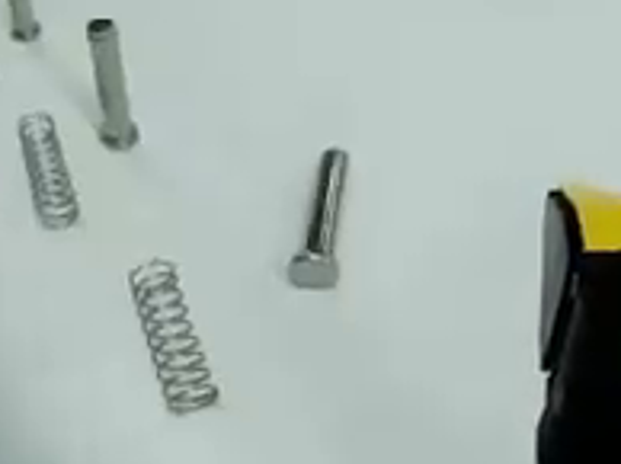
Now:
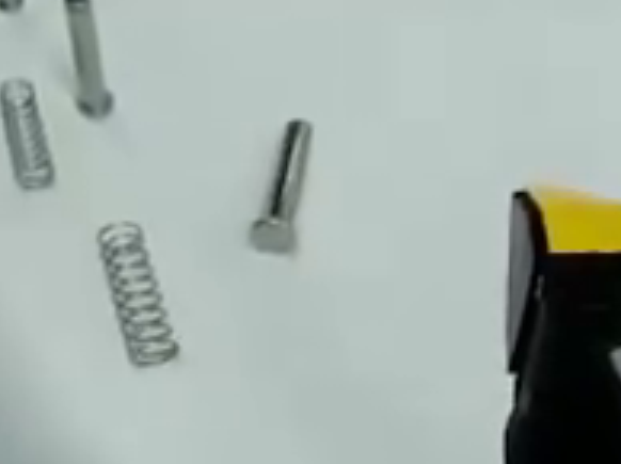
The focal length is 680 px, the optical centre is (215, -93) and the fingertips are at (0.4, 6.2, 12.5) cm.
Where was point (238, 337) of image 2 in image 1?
[276, 376]
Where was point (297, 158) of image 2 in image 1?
[335, 189]
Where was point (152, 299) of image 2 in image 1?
[188, 341]
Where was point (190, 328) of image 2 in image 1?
[227, 369]
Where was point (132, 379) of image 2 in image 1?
[169, 422]
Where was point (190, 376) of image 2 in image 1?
[228, 418]
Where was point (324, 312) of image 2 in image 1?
[364, 344]
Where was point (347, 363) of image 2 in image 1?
[394, 400]
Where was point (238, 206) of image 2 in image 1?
[275, 241]
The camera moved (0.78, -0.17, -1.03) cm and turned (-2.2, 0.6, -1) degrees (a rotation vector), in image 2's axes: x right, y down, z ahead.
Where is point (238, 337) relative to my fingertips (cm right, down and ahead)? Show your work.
Match in image 1: (276, 376)
Lens distortion: too large to triangulate
Estimated depth ≈ 18.6 cm
Right of the camera ≈ 0.7 cm
Down from the camera ≈ 13.8 cm
From the fingertips = (right, down, depth) - fingertips = (0.7, 13.8, 18.6) - (0.4, 6.2, 12.5) = (0.3, 7.6, 6.1) cm
Between the fingers? no
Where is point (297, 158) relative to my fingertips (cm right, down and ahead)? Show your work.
Match in image 1: (335, 189)
Lens distortion: too large to triangulate
Estimated depth ≈ 25.1 cm
Right of the camera ≈ 3.2 cm
Down from the camera ≈ 9.8 cm
From the fingertips = (right, down, depth) - fingertips = (3.2, 9.8, 25.1) - (0.4, 6.2, 12.5) = (2.8, 3.6, 12.6) cm
Between the fingers? no
